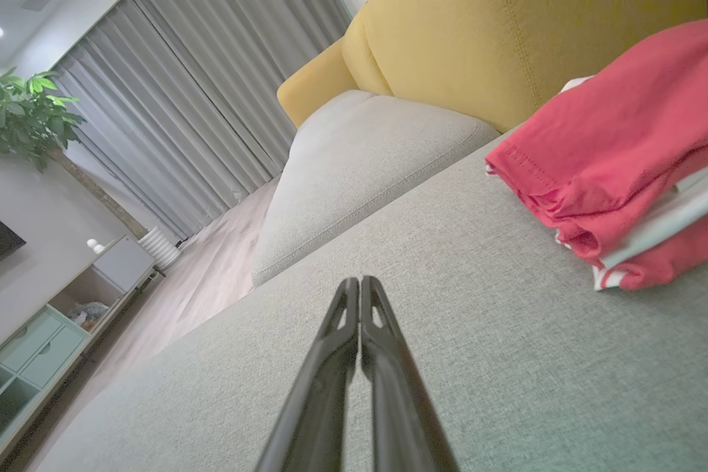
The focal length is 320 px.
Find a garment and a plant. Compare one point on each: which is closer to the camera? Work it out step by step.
Garment: at (634, 130), depth ≈ 16.9 cm
Plant: at (31, 126), depth ≈ 235.6 cm
Compare the depths: 16.9 < 235.6
Answer: garment
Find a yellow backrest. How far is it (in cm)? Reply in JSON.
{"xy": [479, 58], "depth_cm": 52.1}
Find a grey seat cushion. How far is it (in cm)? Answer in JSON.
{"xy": [377, 141], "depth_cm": 70.7}
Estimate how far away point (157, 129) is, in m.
3.265
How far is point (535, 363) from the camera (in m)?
0.157
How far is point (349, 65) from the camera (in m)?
2.268
